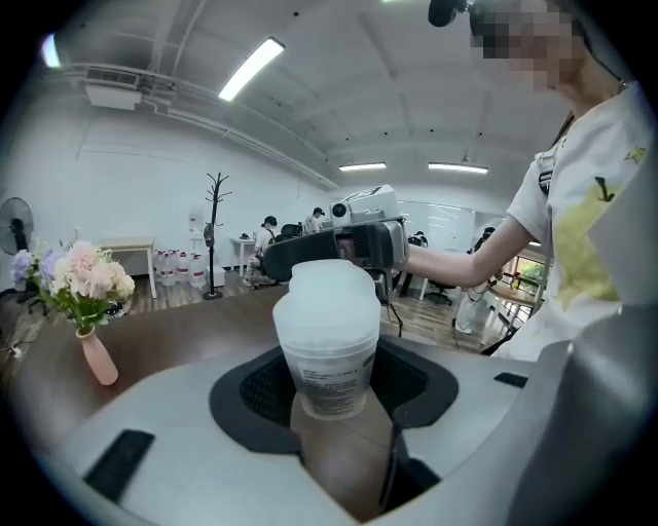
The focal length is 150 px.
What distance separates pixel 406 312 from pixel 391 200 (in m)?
2.685

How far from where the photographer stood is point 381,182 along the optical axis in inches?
160.79

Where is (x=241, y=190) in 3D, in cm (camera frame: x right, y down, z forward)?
(-179.4, -143.2, 273.4)

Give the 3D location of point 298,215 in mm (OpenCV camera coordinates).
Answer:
(-872, -1284, 4179)

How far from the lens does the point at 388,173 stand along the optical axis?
156.28 inches

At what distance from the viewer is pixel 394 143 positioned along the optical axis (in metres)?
2.854

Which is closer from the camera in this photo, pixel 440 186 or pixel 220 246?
pixel 220 246

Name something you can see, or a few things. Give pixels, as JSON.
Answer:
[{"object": "domed lid", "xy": [327, 297]}]

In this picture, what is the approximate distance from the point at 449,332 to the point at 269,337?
251.2 centimetres

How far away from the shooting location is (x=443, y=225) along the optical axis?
11.264 feet

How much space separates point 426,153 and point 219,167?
4.590m

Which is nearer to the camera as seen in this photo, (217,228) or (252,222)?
(217,228)

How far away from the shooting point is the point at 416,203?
370.7 centimetres

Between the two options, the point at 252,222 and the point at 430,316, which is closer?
the point at 430,316

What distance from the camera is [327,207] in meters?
5.052

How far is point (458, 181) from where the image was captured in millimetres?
3095

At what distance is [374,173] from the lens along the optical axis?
13.634ft

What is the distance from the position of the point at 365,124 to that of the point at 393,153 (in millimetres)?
1177
